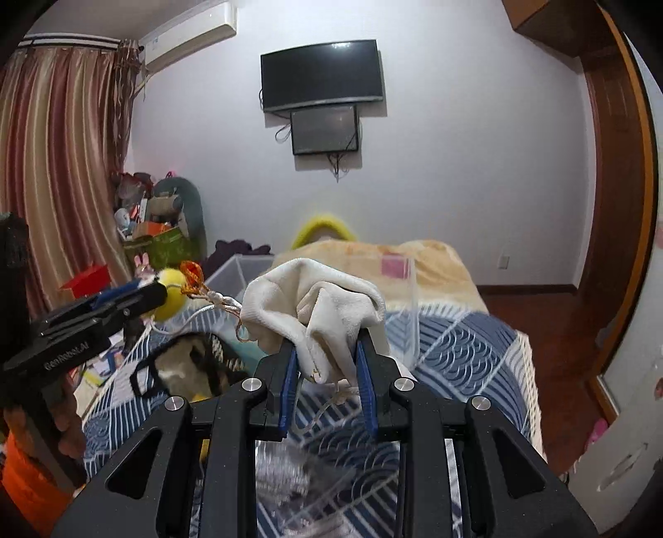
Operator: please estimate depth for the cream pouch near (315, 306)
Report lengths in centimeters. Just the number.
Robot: 11.2
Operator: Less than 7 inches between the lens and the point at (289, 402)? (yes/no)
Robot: yes
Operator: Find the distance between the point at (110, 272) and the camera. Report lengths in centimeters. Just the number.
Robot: 135.2
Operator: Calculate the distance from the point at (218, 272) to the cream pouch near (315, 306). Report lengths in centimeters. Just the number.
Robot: 26.7
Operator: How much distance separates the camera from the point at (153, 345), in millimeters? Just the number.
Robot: 326
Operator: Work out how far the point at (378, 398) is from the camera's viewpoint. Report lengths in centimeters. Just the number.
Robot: 7.4
